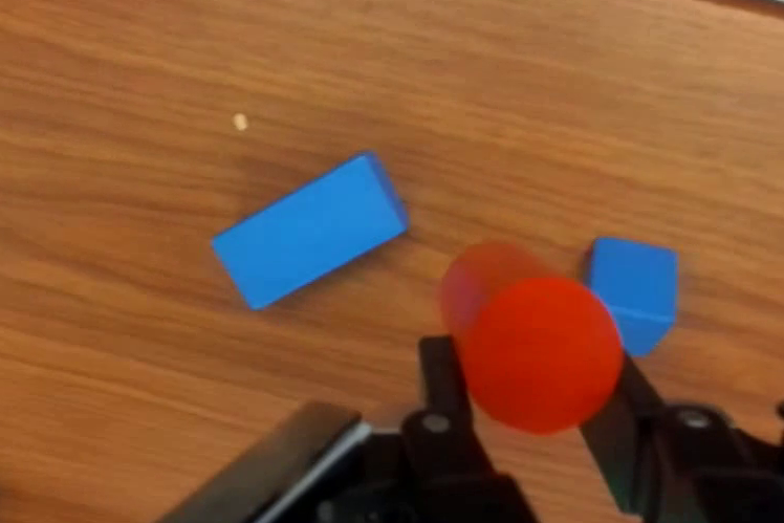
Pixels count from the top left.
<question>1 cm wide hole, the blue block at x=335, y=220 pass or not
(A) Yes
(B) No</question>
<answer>(B) No</answer>
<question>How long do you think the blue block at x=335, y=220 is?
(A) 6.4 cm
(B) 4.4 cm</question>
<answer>(A) 6.4 cm</answer>
